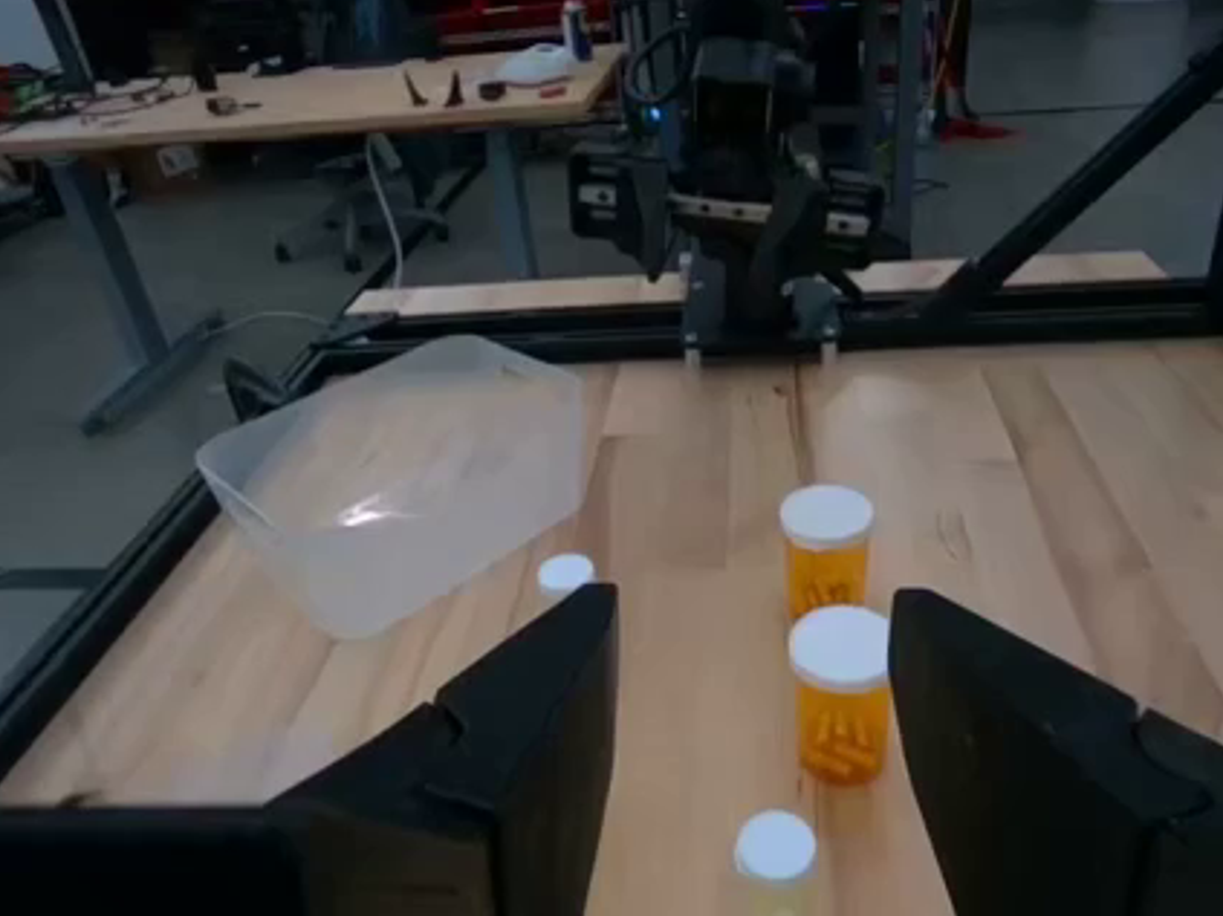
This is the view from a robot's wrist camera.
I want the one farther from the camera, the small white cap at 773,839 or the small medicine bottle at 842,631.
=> The small medicine bottle, I'd say.
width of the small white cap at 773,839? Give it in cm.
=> I'd say 2.7 centimeters.
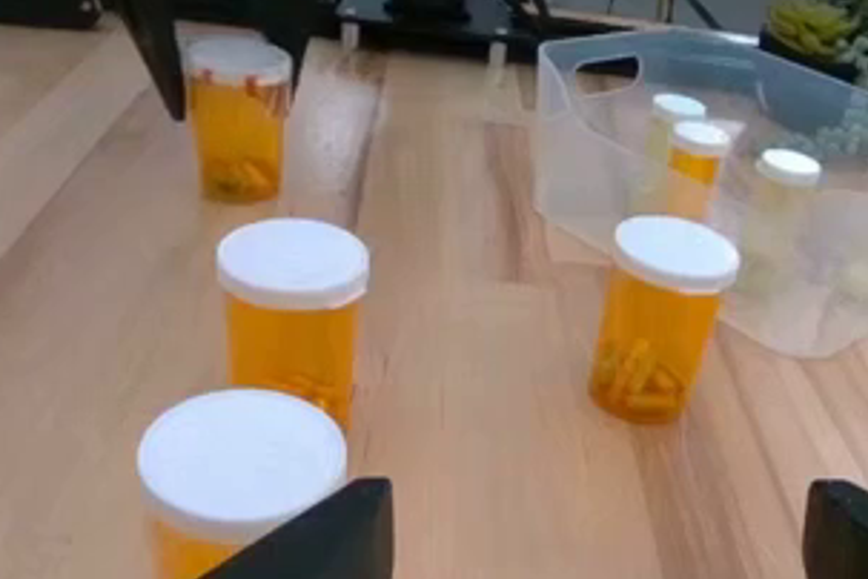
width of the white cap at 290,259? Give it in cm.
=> I'd say 4.5 centimeters.
